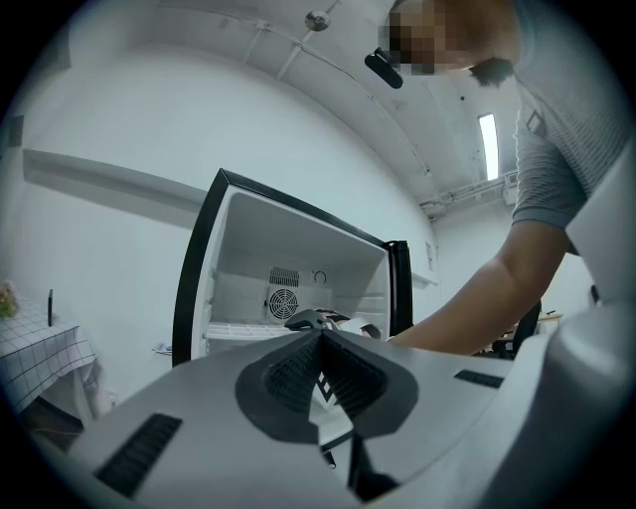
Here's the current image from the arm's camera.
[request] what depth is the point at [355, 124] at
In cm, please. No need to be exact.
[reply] 159 cm
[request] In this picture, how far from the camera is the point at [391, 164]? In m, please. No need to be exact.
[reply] 2.10 m
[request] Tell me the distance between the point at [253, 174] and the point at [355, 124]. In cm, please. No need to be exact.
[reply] 173 cm
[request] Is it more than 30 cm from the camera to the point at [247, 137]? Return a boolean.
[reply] true
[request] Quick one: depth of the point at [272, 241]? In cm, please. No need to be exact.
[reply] 33 cm
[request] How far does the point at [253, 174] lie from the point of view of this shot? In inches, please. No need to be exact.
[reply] 31 in
